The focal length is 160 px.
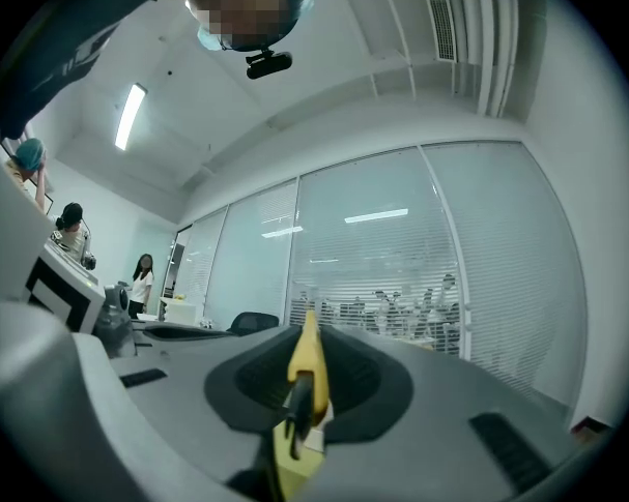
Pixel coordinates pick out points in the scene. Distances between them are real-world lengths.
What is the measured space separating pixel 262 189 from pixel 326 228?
3.250 feet

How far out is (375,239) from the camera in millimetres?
933

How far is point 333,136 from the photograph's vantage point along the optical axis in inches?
56.96

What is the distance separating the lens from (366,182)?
109.5cm

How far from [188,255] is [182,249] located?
1.634 ft

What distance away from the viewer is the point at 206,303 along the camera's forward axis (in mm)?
1459

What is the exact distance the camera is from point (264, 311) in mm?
1106

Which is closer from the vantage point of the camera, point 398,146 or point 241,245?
point 398,146

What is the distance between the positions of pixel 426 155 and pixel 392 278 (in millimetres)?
982

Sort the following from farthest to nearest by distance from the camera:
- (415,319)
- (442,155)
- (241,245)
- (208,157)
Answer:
1. (208,157)
2. (241,245)
3. (442,155)
4. (415,319)

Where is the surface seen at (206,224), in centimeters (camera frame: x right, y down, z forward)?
(-162.4, -40.5, 205.9)

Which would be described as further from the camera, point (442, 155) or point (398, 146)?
point (398, 146)

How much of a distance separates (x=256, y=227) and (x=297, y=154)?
941 millimetres

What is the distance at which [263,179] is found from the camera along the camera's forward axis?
1700 mm

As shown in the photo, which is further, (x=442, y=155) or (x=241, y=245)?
(x=241, y=245)

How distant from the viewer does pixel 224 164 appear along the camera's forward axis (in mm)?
2468

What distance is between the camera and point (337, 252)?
3.348 ft

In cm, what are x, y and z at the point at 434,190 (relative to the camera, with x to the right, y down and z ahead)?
(79.1, -39.3, 84.5)

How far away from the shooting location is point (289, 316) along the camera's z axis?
1018 mm

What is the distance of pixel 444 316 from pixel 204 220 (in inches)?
115.65

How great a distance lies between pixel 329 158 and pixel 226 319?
70.15 inches

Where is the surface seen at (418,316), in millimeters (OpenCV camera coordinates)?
(540, 340, 697)

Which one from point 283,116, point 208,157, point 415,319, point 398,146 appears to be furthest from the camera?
point 208,157
